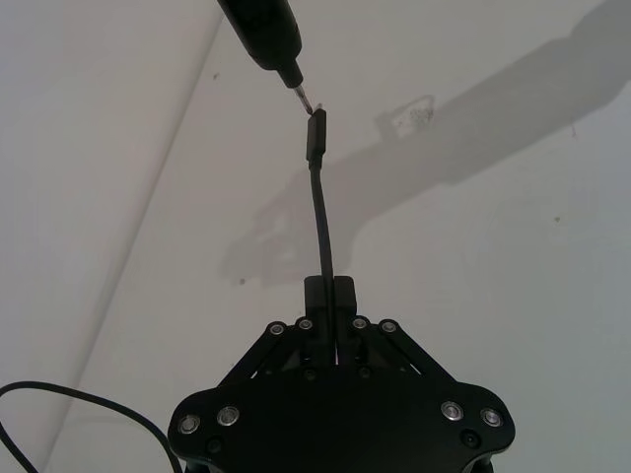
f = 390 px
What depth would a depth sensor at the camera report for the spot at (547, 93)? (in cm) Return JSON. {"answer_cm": 25}
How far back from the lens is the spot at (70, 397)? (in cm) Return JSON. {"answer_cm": 33}
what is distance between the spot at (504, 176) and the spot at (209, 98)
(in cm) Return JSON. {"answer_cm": 35}
